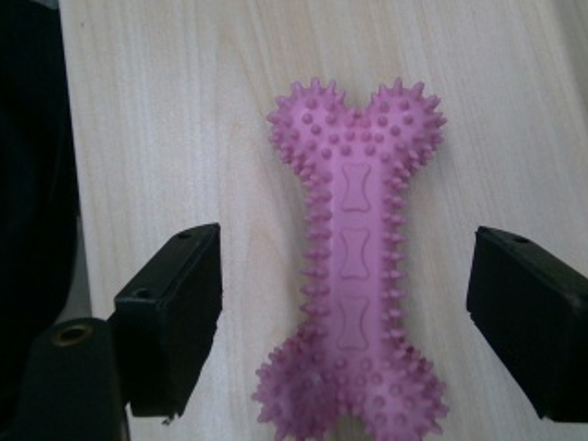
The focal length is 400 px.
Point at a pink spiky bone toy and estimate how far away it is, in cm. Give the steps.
Position in the image: (346, 368)
Edges: (350, 109), (350, 414)
Size in pixels = 414 − 109 = 305 px
Physical size ≈ 9.4 cm
Distance = focal length × physical size ÷ size in pixels = 400 × 9.4 ÷ 305 = 12.3 cm
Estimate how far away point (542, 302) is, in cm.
7.4
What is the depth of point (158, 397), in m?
0.073
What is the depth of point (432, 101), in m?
0.130
